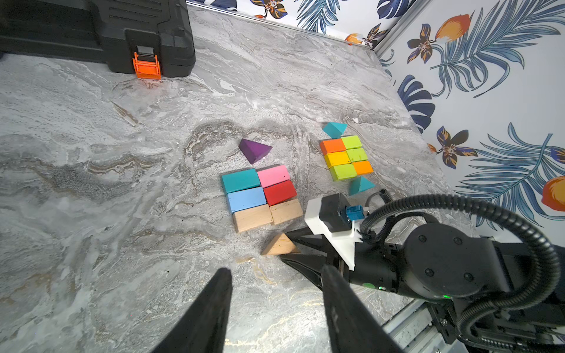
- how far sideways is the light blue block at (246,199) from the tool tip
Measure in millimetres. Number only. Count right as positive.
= -52
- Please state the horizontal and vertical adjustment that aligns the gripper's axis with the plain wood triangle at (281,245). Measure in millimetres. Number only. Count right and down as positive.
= (5, 157)
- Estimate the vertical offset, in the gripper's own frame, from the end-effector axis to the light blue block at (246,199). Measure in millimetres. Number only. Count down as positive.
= 99
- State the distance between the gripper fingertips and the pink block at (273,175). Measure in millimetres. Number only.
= 264
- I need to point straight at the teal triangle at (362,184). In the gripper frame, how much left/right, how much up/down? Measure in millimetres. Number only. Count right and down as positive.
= (180, 133)
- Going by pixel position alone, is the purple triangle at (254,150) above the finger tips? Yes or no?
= Yes
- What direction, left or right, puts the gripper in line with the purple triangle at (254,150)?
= left
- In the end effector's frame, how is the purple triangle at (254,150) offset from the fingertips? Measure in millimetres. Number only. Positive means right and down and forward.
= (-45, 51, 277)
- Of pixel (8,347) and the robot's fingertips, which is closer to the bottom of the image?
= Pixel (8,347)
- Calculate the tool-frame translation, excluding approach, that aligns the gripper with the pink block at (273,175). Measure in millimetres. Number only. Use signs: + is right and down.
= (-8, 86)
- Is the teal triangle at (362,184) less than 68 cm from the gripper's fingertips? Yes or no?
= Yes
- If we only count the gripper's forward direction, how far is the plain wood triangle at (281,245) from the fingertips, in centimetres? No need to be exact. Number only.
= 16
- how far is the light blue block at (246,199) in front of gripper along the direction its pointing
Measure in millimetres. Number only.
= 200
